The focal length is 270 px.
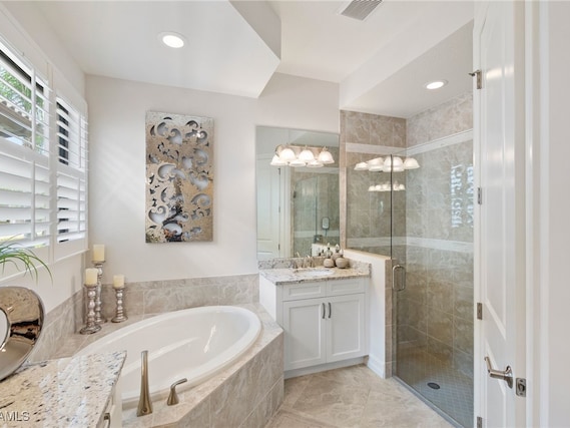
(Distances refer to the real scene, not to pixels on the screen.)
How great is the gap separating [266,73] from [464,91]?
5.93ft

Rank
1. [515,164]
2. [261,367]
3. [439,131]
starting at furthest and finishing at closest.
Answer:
[439,131], [261,367], [515,164]

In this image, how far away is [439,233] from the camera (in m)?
2.53

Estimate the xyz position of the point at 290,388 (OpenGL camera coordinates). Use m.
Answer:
(0.04, -1.45, -2.28)

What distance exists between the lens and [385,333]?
8.13ft

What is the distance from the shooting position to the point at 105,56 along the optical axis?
1.99m

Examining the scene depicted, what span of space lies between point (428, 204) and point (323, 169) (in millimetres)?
1081

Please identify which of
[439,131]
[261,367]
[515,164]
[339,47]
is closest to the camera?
[515,164]

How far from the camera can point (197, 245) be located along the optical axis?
2553 mm

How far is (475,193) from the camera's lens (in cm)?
127

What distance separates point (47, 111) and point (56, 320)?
128 centimetres

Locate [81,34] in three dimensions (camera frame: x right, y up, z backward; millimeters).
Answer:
(-1310, 1154, -1737)

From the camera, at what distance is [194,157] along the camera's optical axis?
99.0 inches

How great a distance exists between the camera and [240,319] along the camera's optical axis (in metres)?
2.35

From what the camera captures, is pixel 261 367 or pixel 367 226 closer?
pixel 261 367

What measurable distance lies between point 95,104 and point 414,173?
2.89 m

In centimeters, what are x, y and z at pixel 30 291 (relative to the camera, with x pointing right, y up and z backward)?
(-97, -29, -102)

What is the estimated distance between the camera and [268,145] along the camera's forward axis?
2.79 meters

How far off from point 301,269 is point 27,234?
211cm

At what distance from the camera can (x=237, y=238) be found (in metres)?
2.68

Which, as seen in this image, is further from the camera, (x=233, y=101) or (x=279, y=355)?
(x=233, y=101)

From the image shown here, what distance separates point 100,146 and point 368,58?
2497mm

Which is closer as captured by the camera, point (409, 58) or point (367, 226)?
point (409, 58)
